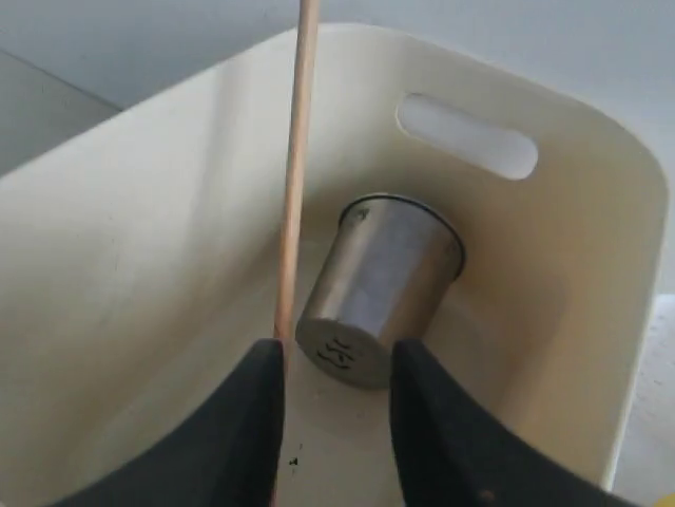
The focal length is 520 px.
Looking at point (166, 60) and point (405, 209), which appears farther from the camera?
point (166, 60)

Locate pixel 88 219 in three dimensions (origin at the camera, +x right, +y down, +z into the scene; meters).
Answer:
(-0.086, -0.005, 0.182)

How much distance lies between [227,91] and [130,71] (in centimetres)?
20.4

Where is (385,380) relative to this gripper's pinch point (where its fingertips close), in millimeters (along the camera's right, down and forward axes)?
(23, 37, 130)

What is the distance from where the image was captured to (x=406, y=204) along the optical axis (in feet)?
0.899

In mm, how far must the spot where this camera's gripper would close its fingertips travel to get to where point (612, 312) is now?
106

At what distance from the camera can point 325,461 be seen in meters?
0.242

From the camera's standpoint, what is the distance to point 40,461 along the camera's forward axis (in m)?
0.207

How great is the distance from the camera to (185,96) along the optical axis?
0.199 metres

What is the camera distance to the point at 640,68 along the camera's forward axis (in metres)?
0.213

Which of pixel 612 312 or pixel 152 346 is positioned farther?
pixel 152 346

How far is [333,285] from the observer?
247 millimetres

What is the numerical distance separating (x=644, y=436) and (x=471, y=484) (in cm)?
25.7

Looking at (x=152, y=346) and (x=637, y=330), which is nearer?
(x=637, y=330)

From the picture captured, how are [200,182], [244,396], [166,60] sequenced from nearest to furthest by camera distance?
[244,396] → [200,182] → [166,60]

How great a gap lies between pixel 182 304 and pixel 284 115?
10.7cm

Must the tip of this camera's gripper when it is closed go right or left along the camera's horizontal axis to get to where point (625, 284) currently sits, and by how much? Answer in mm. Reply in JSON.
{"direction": "right", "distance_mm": 96}

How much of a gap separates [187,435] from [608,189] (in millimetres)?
208

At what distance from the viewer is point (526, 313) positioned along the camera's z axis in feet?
0.902

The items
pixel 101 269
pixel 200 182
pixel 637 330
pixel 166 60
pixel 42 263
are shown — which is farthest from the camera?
pixel 166 60

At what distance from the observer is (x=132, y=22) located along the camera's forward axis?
35.2 cm

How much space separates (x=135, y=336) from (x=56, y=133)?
226 mm

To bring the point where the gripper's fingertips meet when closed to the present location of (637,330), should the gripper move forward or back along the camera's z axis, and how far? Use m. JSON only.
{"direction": "forward", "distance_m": 0.026}

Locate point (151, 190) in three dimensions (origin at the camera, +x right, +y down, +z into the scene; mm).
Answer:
(-72, -16, 204)

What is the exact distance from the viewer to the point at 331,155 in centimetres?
29.6

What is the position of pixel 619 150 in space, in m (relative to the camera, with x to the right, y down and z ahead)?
(0.119, -0.034, 0.219)

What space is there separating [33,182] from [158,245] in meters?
0.068
